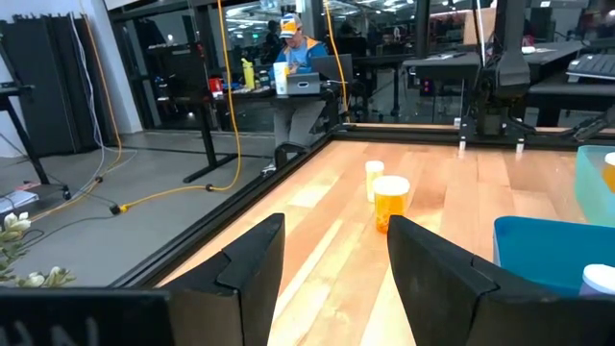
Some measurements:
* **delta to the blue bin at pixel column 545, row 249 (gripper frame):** 0.21 m right, 0.11 m down, 0.16 m forward
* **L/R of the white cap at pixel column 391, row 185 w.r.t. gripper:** Right
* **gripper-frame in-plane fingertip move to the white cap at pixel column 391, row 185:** 0.09 m right, 0.09 m down
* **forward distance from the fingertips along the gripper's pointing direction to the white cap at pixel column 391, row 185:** 0.27 m
